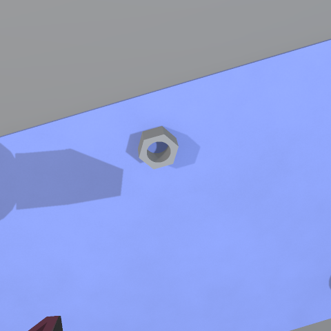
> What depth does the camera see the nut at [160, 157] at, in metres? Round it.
approx. 0.26 m
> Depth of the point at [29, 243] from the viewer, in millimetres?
approx. 285 mm
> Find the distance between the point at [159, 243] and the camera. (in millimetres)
approx. 297 mm
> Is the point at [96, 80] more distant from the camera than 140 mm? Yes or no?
yes
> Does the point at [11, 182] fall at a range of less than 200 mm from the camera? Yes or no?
no
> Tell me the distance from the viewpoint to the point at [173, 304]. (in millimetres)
approx. 328 mm
